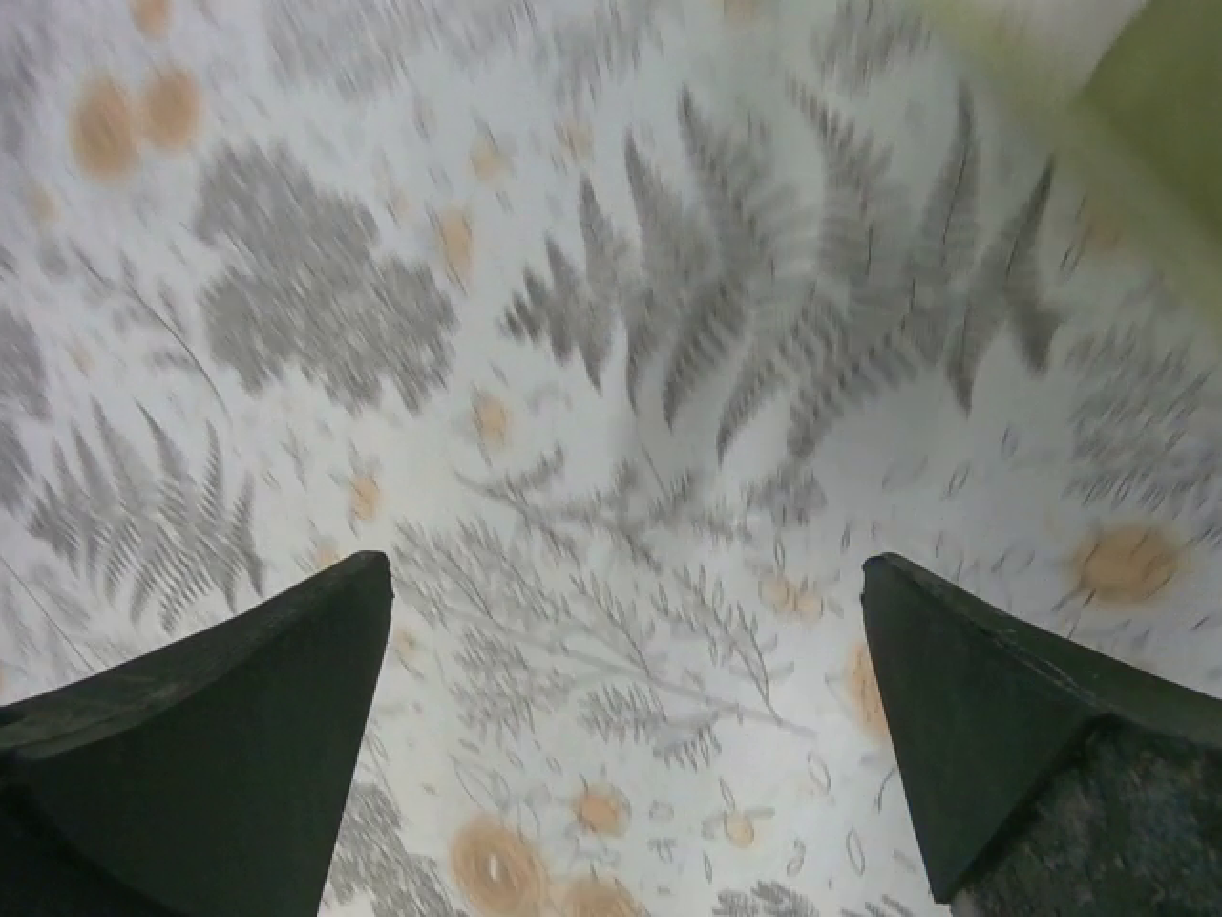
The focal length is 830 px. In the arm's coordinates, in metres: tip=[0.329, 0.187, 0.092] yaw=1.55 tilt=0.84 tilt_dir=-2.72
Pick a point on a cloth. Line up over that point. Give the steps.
Cloth: at (602, 300)
Spot straight below the gripper: (768, 487)
Offset right in the image ≈ -0.052 m
Offset up in the image ≈ 0.052 m
Image right, in the arm's axes = (cos(yaw), sin(yaw)) = (cos(1.55), sin(1.55)) = (0.021, 1.000)
Image up, in the arm's axes = (-sin(yaw), cos(yaw)) = (-1.000, 0.021)
Move = offset right × image right + offset up × image up = -0.052 × (0.021, 1.000) + 0.052 × (-1.000, 0.021) = (-0.053, -0.051) m
Target = tip + move = (0.329, 0.187) + (-0.053, -0.051) = (0.276, 0.136) m
Length of the move = √((-0.053)² + (-0.051)²) = 0.074 m
Lined up to begin with (within 0.02 m)? 0.074 ≥ 0.02, so no
